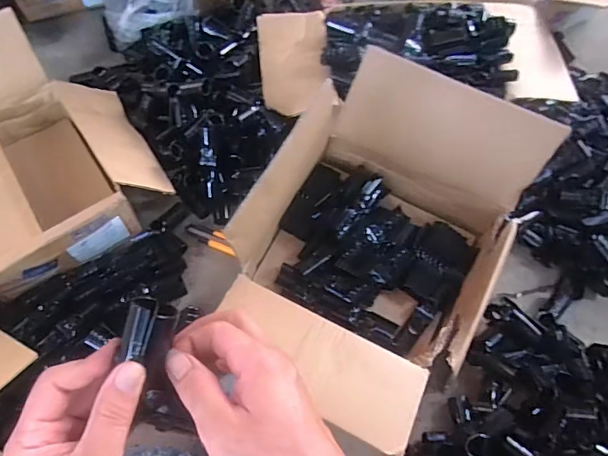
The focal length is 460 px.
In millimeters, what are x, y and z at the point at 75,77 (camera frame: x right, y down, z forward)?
(-533, -347, 1042)

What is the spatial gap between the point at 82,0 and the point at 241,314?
1.145m

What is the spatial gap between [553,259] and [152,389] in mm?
819

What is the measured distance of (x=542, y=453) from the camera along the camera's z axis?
63.6 cm

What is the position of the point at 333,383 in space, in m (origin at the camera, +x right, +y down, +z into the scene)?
(0.037, 0.212, 0.628)

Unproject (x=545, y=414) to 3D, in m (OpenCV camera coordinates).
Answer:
(0.330, 0.261, 0.675)

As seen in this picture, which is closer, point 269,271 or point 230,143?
point 269,271

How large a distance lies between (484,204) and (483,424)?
33.7 centimetres

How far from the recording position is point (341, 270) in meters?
0.771

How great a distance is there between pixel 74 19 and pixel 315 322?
1.004m

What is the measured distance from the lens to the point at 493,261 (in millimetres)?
757

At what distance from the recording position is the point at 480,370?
0.779m

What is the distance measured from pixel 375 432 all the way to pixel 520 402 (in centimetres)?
28.4

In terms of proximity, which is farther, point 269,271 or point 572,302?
point 572,302

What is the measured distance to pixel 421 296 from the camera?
2.541 feet

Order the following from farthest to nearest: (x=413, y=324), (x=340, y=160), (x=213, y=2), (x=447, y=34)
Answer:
(x=213, y=2) > (x=447, y=34) > (x=340, y=160) > (x=413, y=324)

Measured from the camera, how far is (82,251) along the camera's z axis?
0.733 m

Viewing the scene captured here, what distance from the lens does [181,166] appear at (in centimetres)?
86.4

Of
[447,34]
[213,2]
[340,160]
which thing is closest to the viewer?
[340,160]

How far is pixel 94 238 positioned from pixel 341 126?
1.475 feet

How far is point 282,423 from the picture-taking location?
10.18 inches

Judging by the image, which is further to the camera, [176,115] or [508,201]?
[176,115]

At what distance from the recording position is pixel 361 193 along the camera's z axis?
808 mm
